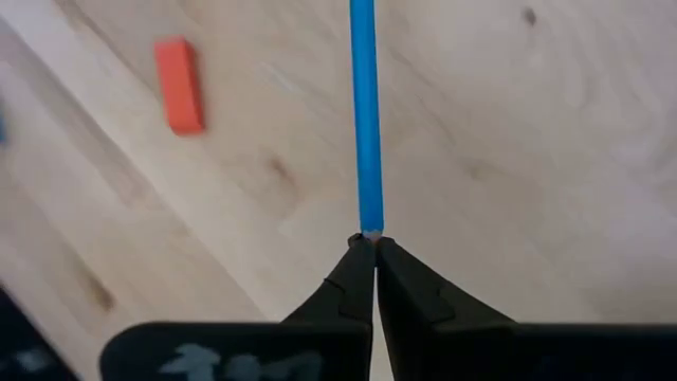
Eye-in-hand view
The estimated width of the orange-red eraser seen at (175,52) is 0.020 m.
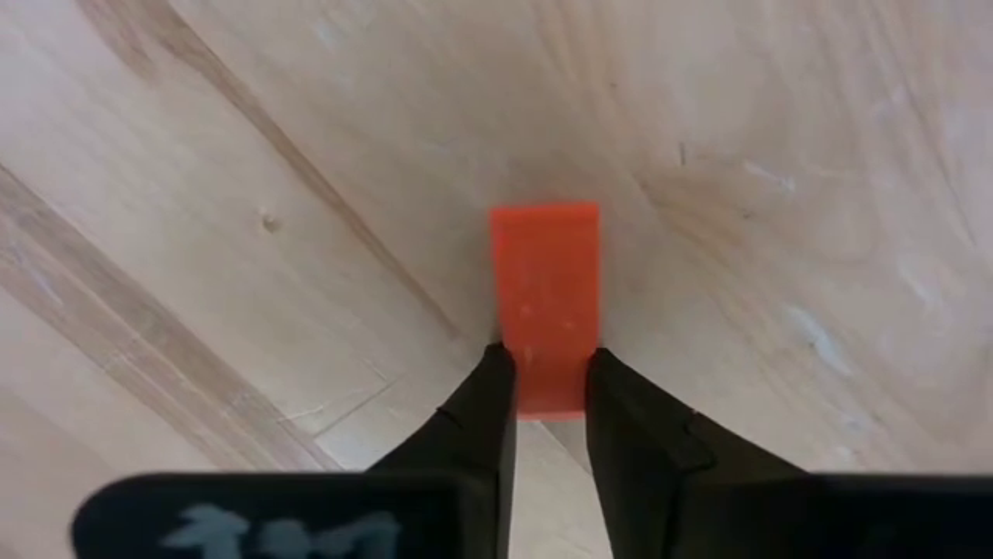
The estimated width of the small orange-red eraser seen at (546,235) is 0.018 m.
